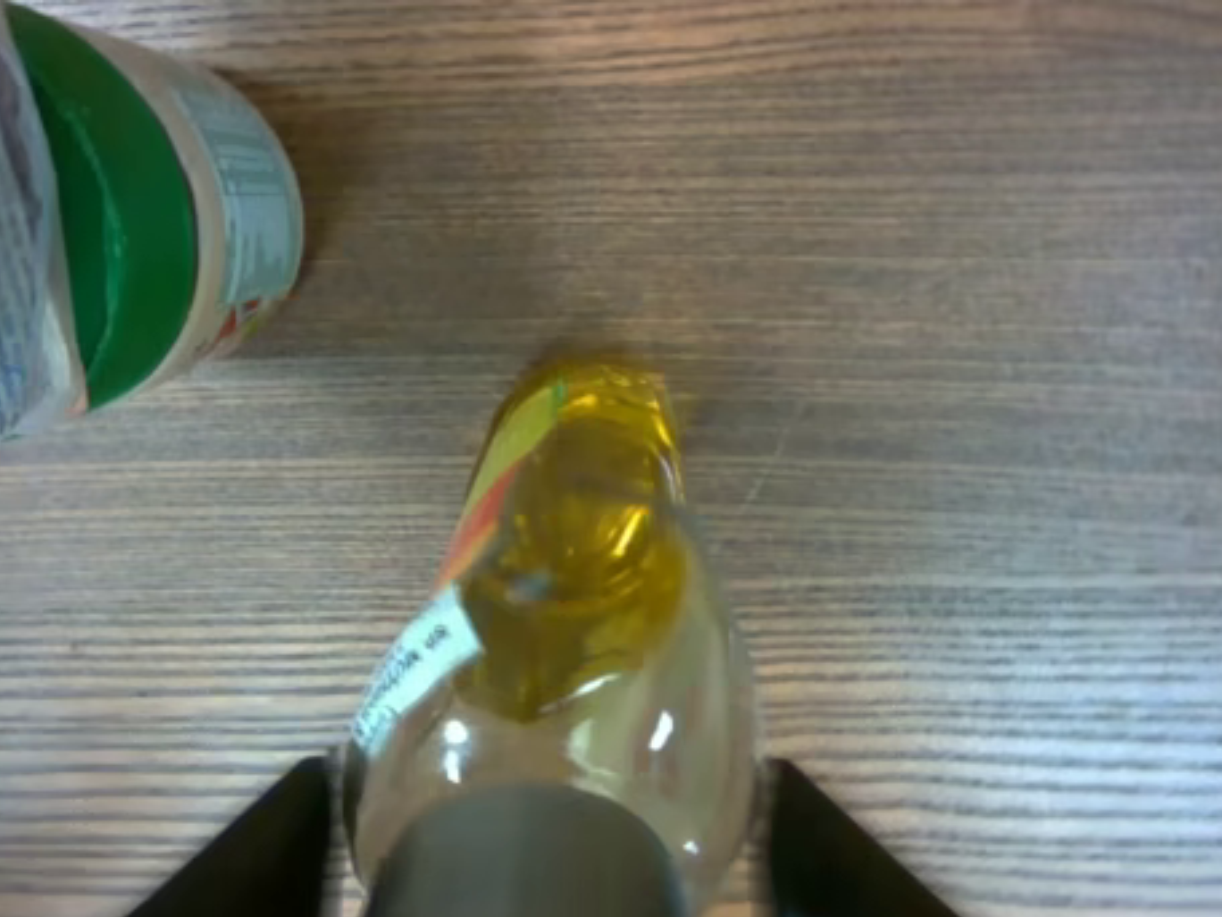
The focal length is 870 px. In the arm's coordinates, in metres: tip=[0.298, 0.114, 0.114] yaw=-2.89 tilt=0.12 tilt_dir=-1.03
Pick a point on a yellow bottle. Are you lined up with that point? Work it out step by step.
Yellow bottle: pixel (561, 682)
Spot straight below the gripper: (569, 464)
Offset right in the image ≈ 0.001 m
Offset up in the image ≈ 0.013 m (as if seen from straight overhead; perspective puts the point's pixel below the landing spot)
Image right, in the arm's axes = (cos(yaw), sin(yaw)) = (cos(-2.89), sin(-2.89)) = (-0.969, -0.249)
Image up, in the arm's axes = (-sin(yaw), cos(yaw)) = (0.249, -0.969)
Move = offset right * image right + offset up * image up = 0.001 * (-0.969, -0.249) + 0.013 * (0.249, -0.969) = (0.002, -0.013) m
Target = tip + move = (0.298, 0.114) + (0.002, -0.013) = (0.300, 0.101) m
Distance to move = sqrt(0.002^2 + (-0.013)^2) = 0.013 m
Lined up (within 0.02 m)? 0.013 < 0.02, so yes
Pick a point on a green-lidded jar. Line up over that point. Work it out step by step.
Green-lidded jar: pixel (178, 199)
Spot straight below the gripper: (569, 464)
Offset right in the image ≈ -0.061 m
Offset up in the image ≈ 0.063 m
Image right, in the arm's axes = (cos(yaw), sin(yaw)) = (cos(-2.89), sin(-2.89)) = (-0.969, -0.249)
Image up, in the arm's axes = (-sin(yaw), cos(yaw)) = (0.249, -0.969)
Move = offset right * image right + offset up * image up = -0.061 * (-0.969, -0.249) + 0.063 * (0.249, -0.969) = (0.075, -0.046) m
Target = tip + move = (0.298, 0.114) + (0.075, -0.046) = (0.373, 0.068) m
Distance to move = sqrt(0.075^2 + (-0.046)^2) = 0.088 m
Lined up before moving (within 0.02 m)? 0.088 >= 0.02, so no
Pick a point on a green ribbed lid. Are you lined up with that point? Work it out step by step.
Green ribbed lid: pixel (124, 199)
Spot straight below the gripper: (569, 464)
Offset right in the image ≈ -0.062 m
Offset up in the image ≈ 0.063 m
Image right, in the arm's axes = (cos(yaw), sin(yaw)) = (cos(-2.89), sin(-2.89)) = (-0.969, -0.249)
Image up, in the arm's axes = (-sin(yaw), cos(yaw)) = (0.249, -0.969)
Move = offset right * image right + offset up * image up = -0.062 * (-0.969, -0.249) + 0.063 * (0.249, -0.969) = (0.076, -0.046) m
Target = tip + move = (0.298, 0.114) + (0.076, -0.046) = (0.374, 0.068) m
Distance to move = sqrt(0.076^2 + (-0.046)^2) = 0.089 m
Lined up (within 0.02 m)? 0.089 >= 0.02, so no
